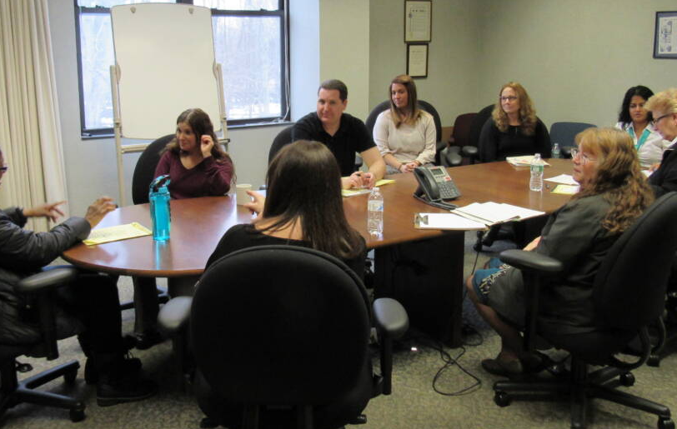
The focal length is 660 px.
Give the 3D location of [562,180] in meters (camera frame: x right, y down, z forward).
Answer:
(1.21, -0.19, 3.63)

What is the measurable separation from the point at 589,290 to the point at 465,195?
1.12m

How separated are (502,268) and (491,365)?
485mm

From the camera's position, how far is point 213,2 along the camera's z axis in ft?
16.5

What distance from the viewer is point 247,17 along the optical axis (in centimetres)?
519

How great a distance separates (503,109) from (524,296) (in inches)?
91.3

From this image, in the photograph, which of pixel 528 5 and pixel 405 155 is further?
pixel 528 5

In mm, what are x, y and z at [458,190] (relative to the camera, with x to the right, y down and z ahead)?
(582, -119, 3243)

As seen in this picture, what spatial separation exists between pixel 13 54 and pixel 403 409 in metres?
3.29

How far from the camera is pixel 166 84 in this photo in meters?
4.47

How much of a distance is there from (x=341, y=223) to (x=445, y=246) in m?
1.29

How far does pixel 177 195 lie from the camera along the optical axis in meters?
3.29

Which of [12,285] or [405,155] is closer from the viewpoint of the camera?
[12,285]

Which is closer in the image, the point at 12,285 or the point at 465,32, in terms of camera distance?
the point at 12,285

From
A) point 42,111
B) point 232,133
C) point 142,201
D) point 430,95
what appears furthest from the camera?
point 430,95

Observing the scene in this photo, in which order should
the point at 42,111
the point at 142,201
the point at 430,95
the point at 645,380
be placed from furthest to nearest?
the point at 430,95 → the point at 42,111 → the point at 142,201 → the point at 645,380

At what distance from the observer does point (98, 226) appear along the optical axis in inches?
106

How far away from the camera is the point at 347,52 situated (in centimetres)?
518

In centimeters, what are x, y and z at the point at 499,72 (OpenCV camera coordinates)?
(149, -132, 615)

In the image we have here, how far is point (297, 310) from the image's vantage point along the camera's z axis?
139 cm

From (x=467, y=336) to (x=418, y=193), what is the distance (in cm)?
71

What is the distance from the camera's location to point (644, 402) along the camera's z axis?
2.45 metres

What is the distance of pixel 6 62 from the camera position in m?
4.06
